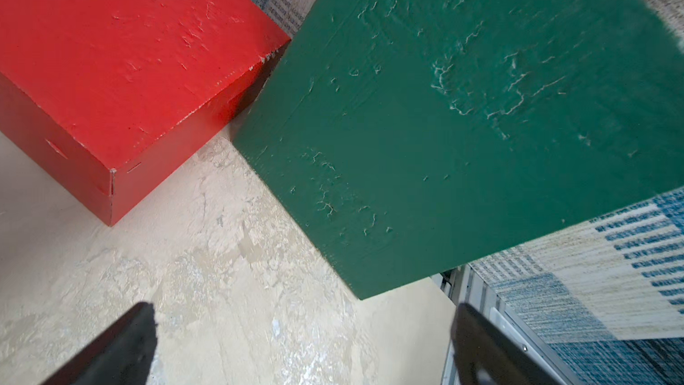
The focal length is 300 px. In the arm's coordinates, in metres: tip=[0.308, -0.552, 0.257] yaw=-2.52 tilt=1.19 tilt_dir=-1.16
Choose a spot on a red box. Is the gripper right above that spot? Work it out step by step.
Red box: pixel (55, 0)
Where the gripper would land: (178, 371)
Offset right in the picture ≈ -0.167 m
Offset up in the picture ≈ 0.211 m
Picture right, in the arm's axes = (cos(yaw), sin(yaw)) = (cos(-2.52), sin(-2.52)) = (-0.813, -0.582)
Picture up, in the arm's axes = (-sin(yaw), cos(yaw)) = (0.582, -0.813)
Move = offset right * picture right + offset up * picture up = -0.167 * (-0.813, -0.582) + 0.211 * (0.582, -0.813) = (0.259, -0.074) m
Goal = tip + move = (0.308, -0.552) + (0.259, -0.074) = (0.567, -0.626) m
Distance to move = sqrt(0.259^2 + (-0.074)^2) = 0.269 m
Lined up (within 0.02 m)? 0.269 >= 0.02, so no
